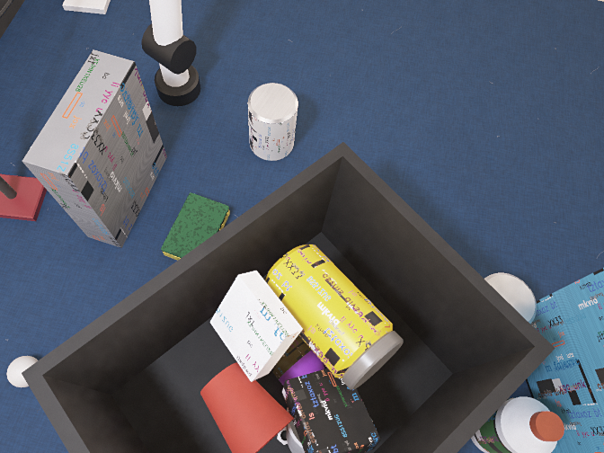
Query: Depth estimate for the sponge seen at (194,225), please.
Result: Approximately 705 mm
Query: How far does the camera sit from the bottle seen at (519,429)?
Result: Approximately 540 mm
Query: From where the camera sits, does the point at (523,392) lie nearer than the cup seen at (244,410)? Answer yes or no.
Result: No
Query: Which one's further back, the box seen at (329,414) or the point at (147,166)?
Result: The point at (147,166)
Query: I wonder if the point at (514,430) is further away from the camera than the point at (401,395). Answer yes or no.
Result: No
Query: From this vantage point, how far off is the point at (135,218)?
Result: Approximately 724 mm
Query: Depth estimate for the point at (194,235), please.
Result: Approximately 698 mm
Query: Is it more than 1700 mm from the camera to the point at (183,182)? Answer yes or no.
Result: No
